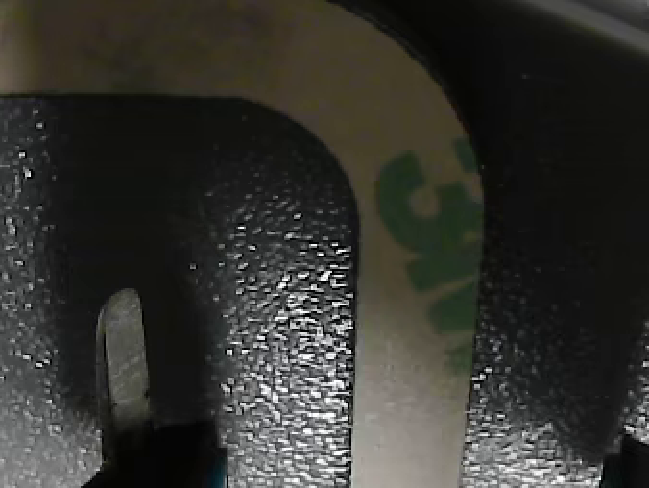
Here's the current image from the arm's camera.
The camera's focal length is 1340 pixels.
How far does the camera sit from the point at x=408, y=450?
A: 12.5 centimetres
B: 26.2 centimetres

A

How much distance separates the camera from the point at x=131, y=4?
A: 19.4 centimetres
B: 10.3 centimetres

B

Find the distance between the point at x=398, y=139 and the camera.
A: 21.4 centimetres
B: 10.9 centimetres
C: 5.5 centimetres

B

